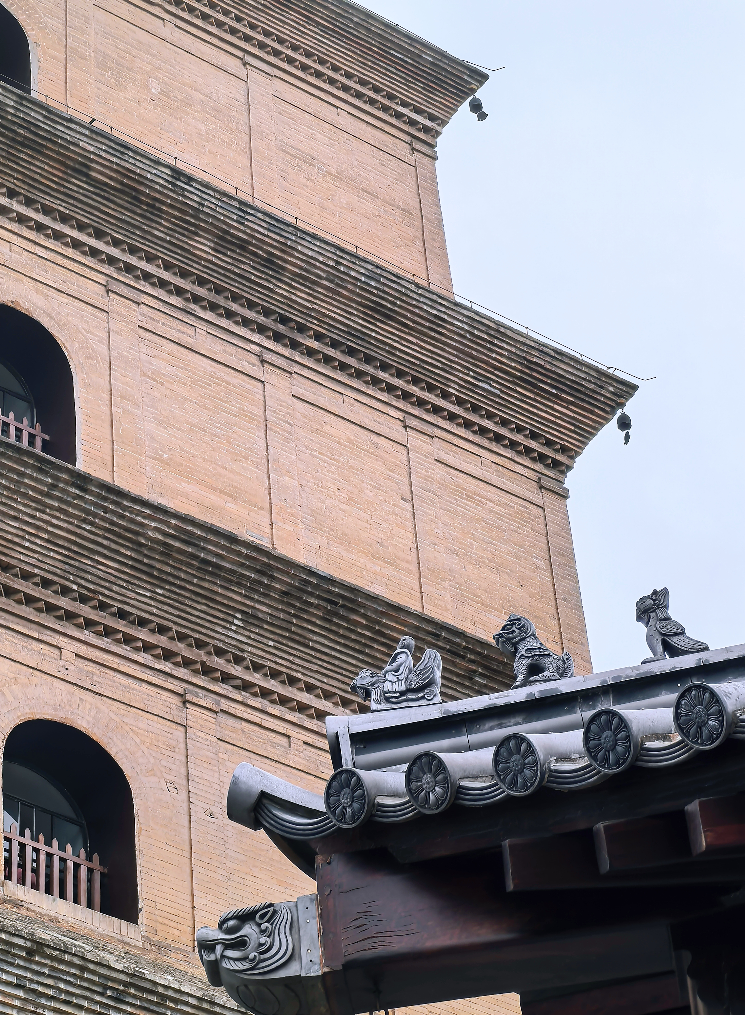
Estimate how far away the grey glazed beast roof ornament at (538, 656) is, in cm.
1188.0
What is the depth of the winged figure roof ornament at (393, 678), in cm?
1171.9
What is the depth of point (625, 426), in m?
28.372
